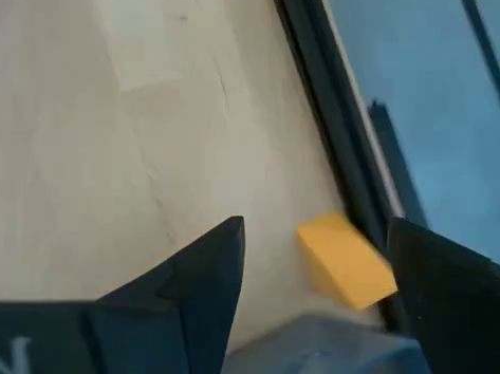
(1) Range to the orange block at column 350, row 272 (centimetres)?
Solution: I'd estimate 17.9 centimetres.
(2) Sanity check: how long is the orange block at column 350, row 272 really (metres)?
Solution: Roughly 0.058 metres at its longest.
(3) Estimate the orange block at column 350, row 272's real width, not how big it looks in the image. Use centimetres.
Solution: I'd put it at 3.9 centimetres.
